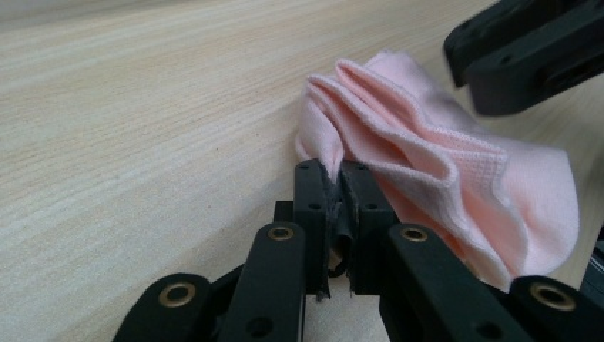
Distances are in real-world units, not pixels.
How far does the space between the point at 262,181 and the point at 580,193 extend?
171mm

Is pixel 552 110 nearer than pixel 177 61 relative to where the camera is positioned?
No

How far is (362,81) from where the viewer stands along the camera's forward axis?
0.10 metres

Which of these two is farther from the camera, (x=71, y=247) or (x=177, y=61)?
(x=177, y=61)

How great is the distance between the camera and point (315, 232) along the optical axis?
6.8 cm

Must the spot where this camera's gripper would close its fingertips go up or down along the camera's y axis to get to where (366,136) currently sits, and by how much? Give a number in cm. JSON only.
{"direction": "up", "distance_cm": 1.8}

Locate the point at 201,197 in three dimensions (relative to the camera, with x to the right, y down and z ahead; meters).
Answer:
(-0.034, 0.009, 0.105)

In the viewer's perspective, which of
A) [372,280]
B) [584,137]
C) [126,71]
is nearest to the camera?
[372,280]

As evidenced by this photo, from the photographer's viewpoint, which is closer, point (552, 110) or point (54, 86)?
point (54, 86)

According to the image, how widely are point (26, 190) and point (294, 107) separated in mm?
97

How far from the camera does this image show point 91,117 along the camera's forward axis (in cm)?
10.8

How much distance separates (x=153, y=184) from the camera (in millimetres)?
102

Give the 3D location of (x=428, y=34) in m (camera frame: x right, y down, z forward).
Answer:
(0.085, -0.092, 0.208)

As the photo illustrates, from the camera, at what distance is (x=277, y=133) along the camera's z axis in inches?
5.04

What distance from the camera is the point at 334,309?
0.10m

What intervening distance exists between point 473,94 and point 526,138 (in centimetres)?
9.7

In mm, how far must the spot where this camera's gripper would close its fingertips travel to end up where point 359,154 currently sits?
25

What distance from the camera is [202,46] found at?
142 millimetres

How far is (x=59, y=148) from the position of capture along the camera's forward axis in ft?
0.33

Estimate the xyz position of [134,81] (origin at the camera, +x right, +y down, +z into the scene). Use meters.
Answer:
(-0.066, -0.035, 0.121)

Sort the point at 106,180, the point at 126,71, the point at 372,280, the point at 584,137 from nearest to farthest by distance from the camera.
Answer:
the point at 372,280, the point at 106,180, the point at 126,71, the point at 584,137

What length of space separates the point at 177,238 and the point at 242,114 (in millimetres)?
57

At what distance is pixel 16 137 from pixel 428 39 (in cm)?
21.9

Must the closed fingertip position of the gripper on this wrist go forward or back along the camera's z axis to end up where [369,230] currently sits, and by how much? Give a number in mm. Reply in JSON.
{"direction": "back", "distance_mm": 46}

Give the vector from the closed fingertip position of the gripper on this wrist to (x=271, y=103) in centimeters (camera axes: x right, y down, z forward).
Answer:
(-2.3, -3.7, 2.2)

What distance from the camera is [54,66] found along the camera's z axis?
115 mm
